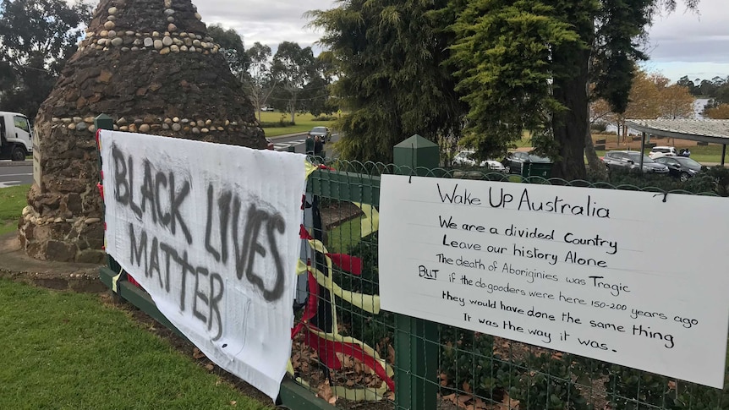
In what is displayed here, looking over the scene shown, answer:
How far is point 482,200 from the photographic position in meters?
2.26

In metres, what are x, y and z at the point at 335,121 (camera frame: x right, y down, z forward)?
(-0.75, -2.14, 13.48)

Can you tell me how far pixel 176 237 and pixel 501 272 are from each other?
288cm

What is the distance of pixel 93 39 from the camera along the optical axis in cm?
695

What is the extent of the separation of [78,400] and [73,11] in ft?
159

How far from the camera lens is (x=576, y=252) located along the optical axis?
203cm

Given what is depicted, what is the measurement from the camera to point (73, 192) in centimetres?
654

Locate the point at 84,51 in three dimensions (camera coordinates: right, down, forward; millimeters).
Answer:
(-3688, -2025, 6926)

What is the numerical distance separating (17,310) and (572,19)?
10.0 meters

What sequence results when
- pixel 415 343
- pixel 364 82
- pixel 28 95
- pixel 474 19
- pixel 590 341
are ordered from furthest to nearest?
pixel 28 95
pixel 364 82
pixel 474 19
pixel 415 343
pixel 590 341

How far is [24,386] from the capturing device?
3.86 m

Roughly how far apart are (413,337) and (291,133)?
56.0m

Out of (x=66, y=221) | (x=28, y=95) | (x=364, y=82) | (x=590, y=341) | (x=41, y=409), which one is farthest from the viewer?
(x=28, y=95)

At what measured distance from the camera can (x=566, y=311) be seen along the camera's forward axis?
6.85 feet

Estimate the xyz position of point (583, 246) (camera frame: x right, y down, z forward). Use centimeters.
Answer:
(83, 16, 201)

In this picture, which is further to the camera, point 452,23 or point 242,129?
point 452,23

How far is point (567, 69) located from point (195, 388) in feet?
29.2

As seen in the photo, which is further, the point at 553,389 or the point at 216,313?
the point at 216,313

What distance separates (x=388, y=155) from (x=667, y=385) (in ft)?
32.8

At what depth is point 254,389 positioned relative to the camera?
381 cm

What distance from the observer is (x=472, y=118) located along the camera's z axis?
1042 cm

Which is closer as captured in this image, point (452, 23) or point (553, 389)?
point (553, 389)

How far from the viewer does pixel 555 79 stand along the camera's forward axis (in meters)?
10.3
